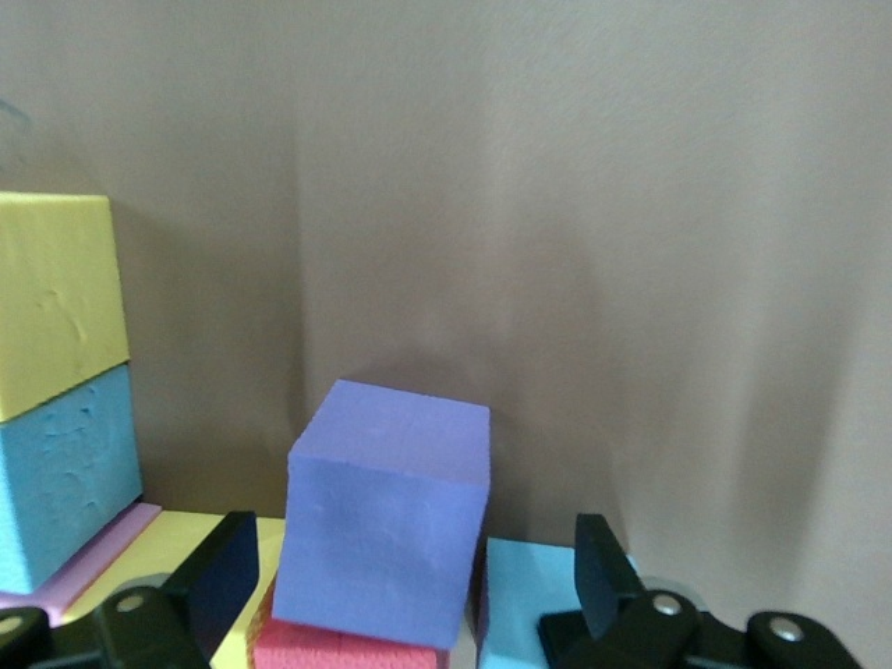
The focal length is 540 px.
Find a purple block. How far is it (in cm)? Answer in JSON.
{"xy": [383, 517], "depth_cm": 15.1}
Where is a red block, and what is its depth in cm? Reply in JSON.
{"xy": [342, 648], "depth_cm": 16.6}
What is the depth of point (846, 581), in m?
0.220
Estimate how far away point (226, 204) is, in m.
0.191
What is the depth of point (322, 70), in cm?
17.8
